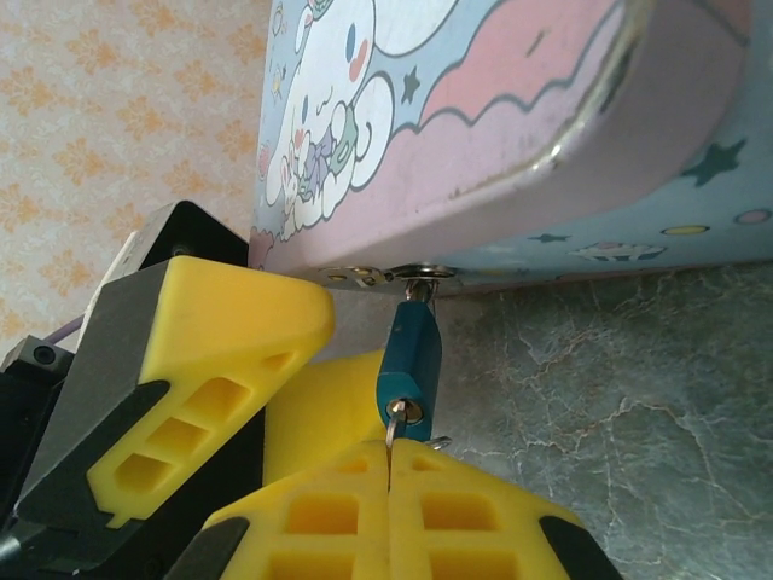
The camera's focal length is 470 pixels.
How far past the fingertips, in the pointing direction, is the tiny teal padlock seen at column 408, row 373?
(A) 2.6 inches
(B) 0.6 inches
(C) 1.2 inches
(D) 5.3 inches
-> B
